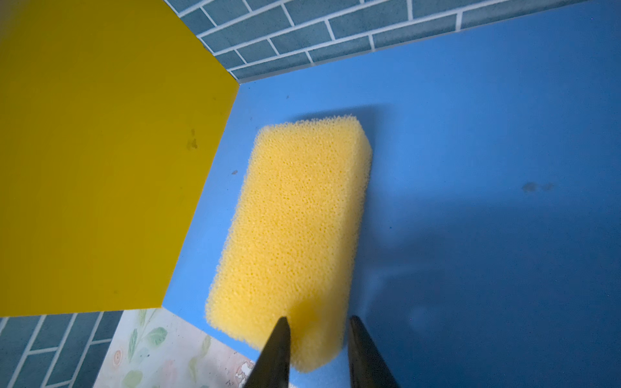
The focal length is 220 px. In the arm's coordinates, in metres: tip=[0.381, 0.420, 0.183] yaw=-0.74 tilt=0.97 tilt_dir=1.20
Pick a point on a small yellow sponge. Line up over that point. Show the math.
Small yellow sponge: pixel (285, 267)
Where the gripper would land: (313, 328)
Gap right in the picture: about -0.011 m
Gap up in the picture: about 0.024 m
Picture right, in the arm's axes = (cos(yaw), sin(yaw)) = (cos(-0.74), sin(-0.74)) = (0.738, -0.674)
Picture up, in the arm's axes = (-sin(yaw), cos(yaw)) = (0.674, 0.738)
Move = gap right * picture right + gap up * picture up = -0.011 * (0.738, -0.674) + 0.024 * (0.674, 0.738) = (0.008, 0.025) m
New position = tip + move = (0.381, 0.420) + (0.008, 0.025) = (0.389, 0.445) m
Distance to move = sqrt(0.008^2 + 0.025^2) = 0.026 m
Lined up before the move (within 0.02 m)? 0.026 >= 0.02, so no
